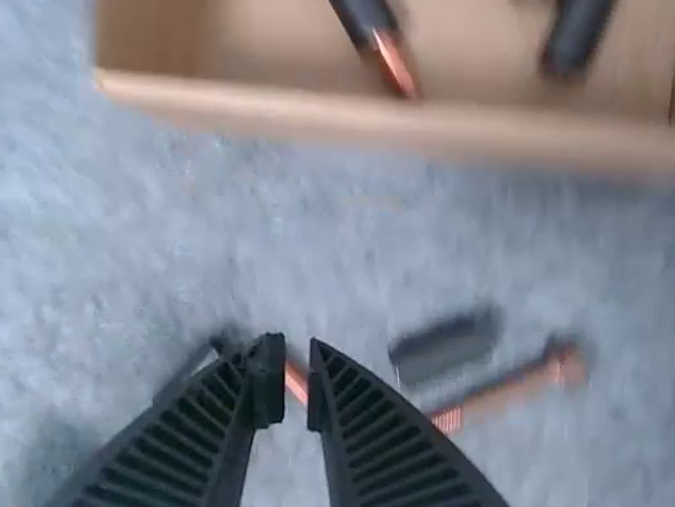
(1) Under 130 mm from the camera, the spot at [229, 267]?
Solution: No
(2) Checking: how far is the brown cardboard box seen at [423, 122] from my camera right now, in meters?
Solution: Around 0.154 m
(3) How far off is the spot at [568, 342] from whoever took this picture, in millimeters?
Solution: Around 218 mm
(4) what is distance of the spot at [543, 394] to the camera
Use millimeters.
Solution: Around 220 mm
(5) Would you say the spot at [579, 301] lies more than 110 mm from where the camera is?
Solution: Yes
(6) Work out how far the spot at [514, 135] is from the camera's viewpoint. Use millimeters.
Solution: Around 151 mm
